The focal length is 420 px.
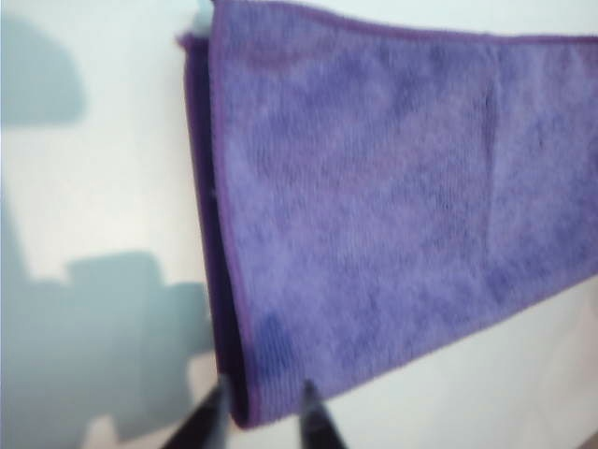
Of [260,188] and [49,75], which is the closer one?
[49,75]

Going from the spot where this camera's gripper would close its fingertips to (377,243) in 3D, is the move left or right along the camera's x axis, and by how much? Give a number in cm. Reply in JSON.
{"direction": "right", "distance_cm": 4.2}

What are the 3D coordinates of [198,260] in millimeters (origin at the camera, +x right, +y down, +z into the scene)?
(-40, 13, 155)

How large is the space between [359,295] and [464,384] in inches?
3.87

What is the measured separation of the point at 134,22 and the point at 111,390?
121mm

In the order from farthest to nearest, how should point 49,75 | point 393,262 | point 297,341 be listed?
point 393,262, point 297,341, point 49,75

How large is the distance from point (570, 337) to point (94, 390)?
29.7 centimetres

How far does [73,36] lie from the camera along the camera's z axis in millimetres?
129

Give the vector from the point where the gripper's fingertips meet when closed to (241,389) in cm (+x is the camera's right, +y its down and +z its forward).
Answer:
(-1.6, 2.5, 6.8)

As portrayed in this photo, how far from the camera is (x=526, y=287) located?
25.7 cm

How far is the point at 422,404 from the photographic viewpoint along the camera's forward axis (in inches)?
8.79

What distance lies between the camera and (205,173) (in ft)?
0.500

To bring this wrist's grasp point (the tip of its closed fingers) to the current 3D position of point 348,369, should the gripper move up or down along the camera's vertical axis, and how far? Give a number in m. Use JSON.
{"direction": "down", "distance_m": 0.026}

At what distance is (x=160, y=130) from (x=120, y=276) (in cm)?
5.1

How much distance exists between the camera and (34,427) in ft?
0.436

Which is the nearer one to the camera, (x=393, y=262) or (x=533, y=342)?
(x=393, y=262)

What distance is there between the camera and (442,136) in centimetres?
21.2

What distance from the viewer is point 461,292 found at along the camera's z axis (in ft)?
0.757

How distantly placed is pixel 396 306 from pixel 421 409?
0.062 m

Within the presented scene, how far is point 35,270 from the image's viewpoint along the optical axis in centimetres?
13.0

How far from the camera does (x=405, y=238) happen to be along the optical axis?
0.675 ft

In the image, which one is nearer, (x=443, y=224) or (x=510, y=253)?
(x=443, y=224)

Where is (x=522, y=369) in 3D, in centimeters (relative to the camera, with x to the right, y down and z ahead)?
(13.6, 9.0, 26.8)

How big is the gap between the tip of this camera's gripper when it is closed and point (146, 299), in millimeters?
71

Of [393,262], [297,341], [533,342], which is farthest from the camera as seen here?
[533,342]

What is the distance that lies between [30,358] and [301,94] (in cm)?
13.0

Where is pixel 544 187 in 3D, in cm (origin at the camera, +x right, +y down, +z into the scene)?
(14.6, -2.4, 26.3)
